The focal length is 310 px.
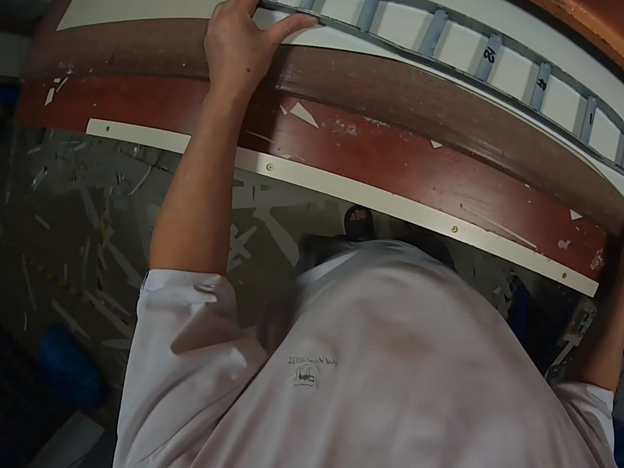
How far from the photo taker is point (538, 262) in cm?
31.3

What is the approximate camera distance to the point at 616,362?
0.241 m

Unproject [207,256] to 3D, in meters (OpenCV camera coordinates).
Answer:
(-0.103, 0.020, 0.297)

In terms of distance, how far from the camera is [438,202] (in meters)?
0.343

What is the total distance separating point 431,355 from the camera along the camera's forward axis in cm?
21.0

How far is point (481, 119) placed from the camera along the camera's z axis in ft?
0.962

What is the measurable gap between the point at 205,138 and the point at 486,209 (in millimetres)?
324

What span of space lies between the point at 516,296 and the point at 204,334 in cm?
143.7

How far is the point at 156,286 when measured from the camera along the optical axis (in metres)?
0.270

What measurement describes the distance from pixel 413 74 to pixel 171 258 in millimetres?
310

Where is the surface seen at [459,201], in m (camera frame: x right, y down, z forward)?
(0.171, -0.042, 0.339)

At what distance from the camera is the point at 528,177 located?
300 mm

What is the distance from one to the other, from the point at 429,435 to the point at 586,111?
1.280 ft

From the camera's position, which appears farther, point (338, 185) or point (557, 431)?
point (338, 185)

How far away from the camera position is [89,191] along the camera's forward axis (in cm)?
148.8

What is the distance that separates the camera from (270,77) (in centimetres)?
34.5

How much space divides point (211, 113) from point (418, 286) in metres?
0.275

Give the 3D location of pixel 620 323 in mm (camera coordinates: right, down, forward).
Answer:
(411, 108, 254)

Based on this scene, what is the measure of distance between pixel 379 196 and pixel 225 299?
0.636 feet
